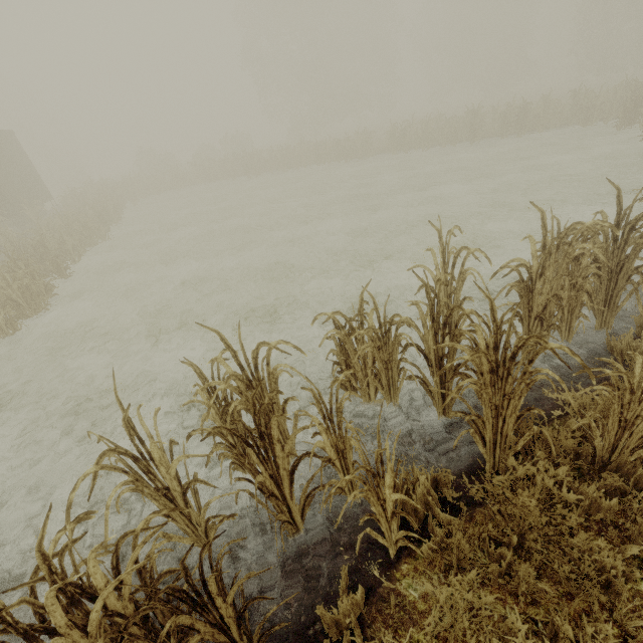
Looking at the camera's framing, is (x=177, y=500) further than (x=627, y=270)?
No

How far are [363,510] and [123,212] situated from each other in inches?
994

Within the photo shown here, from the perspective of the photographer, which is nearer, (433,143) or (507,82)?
(433,143)

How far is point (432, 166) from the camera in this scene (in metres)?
17.5

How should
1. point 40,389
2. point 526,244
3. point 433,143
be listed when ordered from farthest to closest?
point 433,143 > point 526,244 > point 40,389

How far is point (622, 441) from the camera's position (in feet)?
9.04

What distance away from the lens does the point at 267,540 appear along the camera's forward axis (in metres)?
3.12

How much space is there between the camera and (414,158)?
20031mm

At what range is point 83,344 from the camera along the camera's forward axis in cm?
789

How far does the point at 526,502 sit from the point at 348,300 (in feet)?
17.6

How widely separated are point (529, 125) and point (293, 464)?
24.9 metres

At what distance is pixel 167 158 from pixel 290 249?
3495 centimetres

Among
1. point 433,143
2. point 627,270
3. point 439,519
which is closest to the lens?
point 439,519

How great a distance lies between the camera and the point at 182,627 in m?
2.00

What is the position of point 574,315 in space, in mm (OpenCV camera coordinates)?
(3303, -72, 4203)

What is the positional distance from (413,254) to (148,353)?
7.01 meters

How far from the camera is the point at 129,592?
6.10 feet

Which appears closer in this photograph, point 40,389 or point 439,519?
point 439,519

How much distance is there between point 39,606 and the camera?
4.98 feet

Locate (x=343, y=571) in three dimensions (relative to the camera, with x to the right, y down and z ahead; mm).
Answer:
(170, 1960, 2523)

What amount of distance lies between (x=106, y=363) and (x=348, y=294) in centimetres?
551

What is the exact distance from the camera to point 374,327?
12.4 ft
